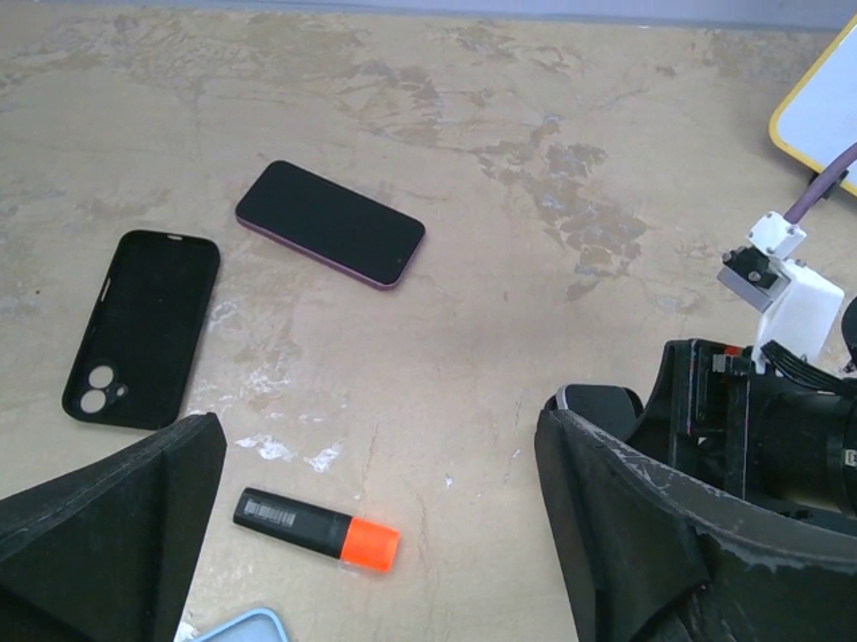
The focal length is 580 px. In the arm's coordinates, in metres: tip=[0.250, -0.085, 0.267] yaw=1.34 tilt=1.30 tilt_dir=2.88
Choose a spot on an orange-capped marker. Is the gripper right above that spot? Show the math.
Orange-capped marker: pixel (334, 534)
Going straight down, the gripper lands at: (355, 535)
Offset right in the image ≈ -0.014 m
Offset up in the image ≈ 0.001 m
Image right, in the arm's axes = (cos(yaw), sin(yaw)) = (cos(1.34), sin(1.34)) = (0.229, 0.973)
Image up, in the arm's axes = (-sin(yaw), cos(yaw)) = (-0.973, 0.229)
Move = offset right * image right + offset up * image up = -0.014 * (0.229, 0.973) + 0.001 * (-0.973, 0.229) = (-0.004, -0.013) m
New position = tip + move = (0.250, -0.085) + (-0.004, -0.013) = (0.246, -0.098) m
Distance to move = sqrt((-0.004)^2 + (-0.013)^2) = 0.014 m
Lined up (within 0.02 m)? 0.014 < 0.02, so yes
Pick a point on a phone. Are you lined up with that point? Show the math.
Phone: pixel (297, 207)
Going straight down, the gripper lands at: (355, 535)
Offset right in the image ≈ -0.059 m
Offset up in the image ≈ 0.252 m
Image right, in the arm's axes = (cos(yaw), sin(yaw)) = (cos(1.34), sin(1.34)) = (0.229, 0.973)
Image up, in the arm's axes = (-sin(yaw), cos(yaw)) = (-0.973, 0.229)
Move = offset right * image right + offset up * image up = -0.059 * (0.229, 0.973) + 0.252 * (-0.973, 0.229) = (-0.259, 0.000) m
New position = tip + move = (0.250, -0.085) + (-0.259, 0.000) = (-0.009, -0.085) m
Distance to move = sqrt((-0.259)^2 + 0.000^2) = 0.259 m
Lined up (within 0.02 m)? 0.259 >= 0.02, so no
